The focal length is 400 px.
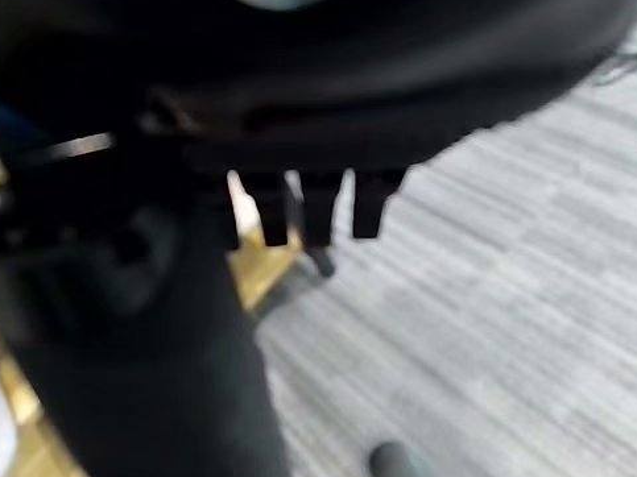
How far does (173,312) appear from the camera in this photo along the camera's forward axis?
72mm

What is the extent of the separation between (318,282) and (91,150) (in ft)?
1.930

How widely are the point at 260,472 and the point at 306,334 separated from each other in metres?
0.520

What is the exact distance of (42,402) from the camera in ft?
0.247

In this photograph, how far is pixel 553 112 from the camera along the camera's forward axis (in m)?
0.664

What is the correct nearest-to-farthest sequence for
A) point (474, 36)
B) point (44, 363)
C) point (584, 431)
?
point (474, 36) < point (44, 363) < point (584, 431)

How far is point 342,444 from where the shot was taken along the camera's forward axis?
20.96 inches

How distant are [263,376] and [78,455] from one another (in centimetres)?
4.1

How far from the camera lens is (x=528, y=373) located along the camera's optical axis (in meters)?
0.515

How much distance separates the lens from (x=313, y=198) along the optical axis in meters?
0.110

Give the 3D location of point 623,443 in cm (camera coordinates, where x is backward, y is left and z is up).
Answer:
(-46.2, -36.0, -24.3)

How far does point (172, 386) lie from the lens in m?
0.076

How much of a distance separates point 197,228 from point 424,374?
53.2 centimetres

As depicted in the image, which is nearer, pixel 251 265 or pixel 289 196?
pixel 289 196

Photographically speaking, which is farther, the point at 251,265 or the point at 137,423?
the point at 251,265

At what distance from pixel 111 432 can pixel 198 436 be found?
1.7 cm

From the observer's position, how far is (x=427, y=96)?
0.053 metres

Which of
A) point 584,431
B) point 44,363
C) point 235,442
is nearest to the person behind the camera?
point 44,363

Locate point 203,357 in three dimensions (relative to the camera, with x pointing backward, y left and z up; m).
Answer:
(-0.079, 0.023, -0.024)

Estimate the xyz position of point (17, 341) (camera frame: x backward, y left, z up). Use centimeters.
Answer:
(-6.6, 5.1, -1.7)

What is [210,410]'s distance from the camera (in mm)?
83
